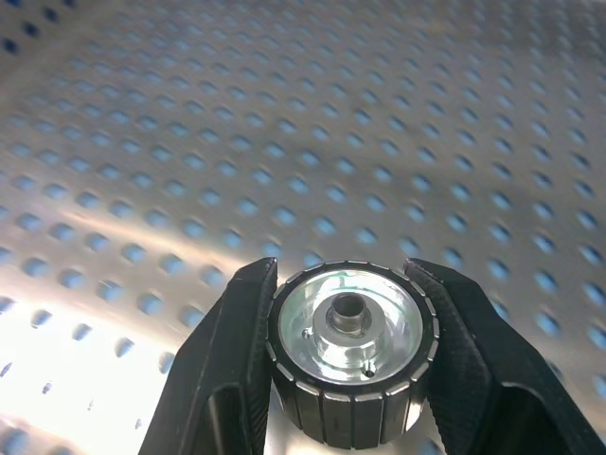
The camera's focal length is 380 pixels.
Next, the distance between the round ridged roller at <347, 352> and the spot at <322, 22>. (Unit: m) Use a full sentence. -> The straight-line distance between the round ridged roller at <347, 352> and the spot at <322, 22> is 0.218 metres.
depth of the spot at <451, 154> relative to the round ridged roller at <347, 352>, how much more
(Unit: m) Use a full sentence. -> Along the depth axis, the spot at <451, 154> lies beyond the round ridged roller at <347, 352> by 0.096 metres.
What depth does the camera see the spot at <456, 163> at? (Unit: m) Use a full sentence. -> In this image, the depth of the spot at <456, 163> is roughly 0.166 metres.
